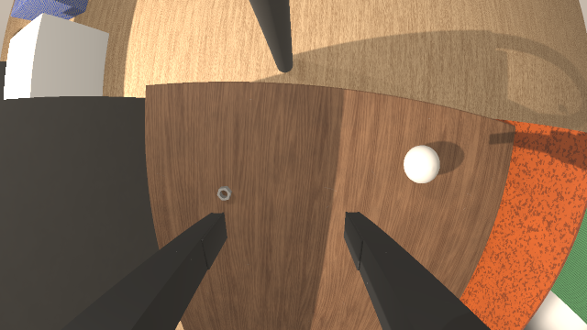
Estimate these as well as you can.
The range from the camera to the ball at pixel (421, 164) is 0.277 meters.
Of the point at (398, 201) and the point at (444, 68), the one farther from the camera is the point at (444, 68).
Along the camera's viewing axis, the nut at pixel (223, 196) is 0.339 meters out.
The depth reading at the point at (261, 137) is 0.323 meters.
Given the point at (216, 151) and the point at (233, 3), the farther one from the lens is the point at (233, 3).
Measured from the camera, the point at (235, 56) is 1.168 meters away.
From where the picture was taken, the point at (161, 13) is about 1.086 meters away.
